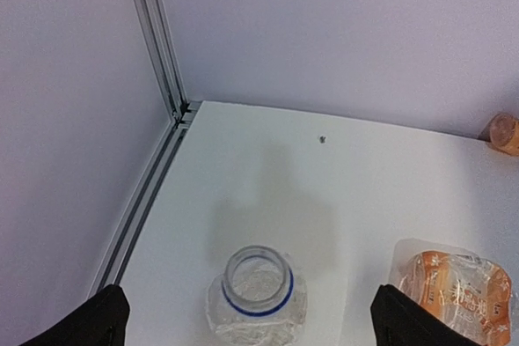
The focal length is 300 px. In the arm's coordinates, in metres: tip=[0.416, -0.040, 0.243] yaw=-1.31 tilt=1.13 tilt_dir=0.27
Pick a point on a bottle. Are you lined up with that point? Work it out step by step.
Bottle: pixel (257, 301)
Going straight down, the gripper lands at: (250, 316)
Error right in the image ≈ 0.003 m
Error up in the image ≈ 0.007 m
Image right, in the arm's axes = (cos(yaw), sin(yaw)) = (cos(-1.31), sin(-1.31)) = (0.258, -0.966)
Image up, in the arm's axes = (-sin(yaw), cos(yaw)) = (0.966, 0.258)
Move = error right × image right + error up × image up = 0.003 × (0.258, -0.966) + 0.007 × (0.966, 0.258) = (0.008, -0.001) m
Goal = tip + move = (0.416, -0.040) + (0.008, -0.001) = (0.424, -0.041) m
Distance to move = √(0.008² + (-0.001)²) = 0.008 m
Lined up (within 0.02 m)? 0.008 < 0.02, so yes
